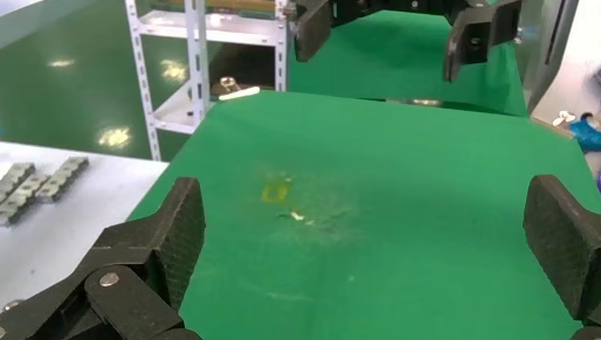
The distance between the lens and the table at (392,245) is 592 millimetres.
Measured point to point, the point at (295,104) and the table at (392,245) are 374 millimetres apart.
Measured from the camera, the point at (443,112) is 872 millimetres away.
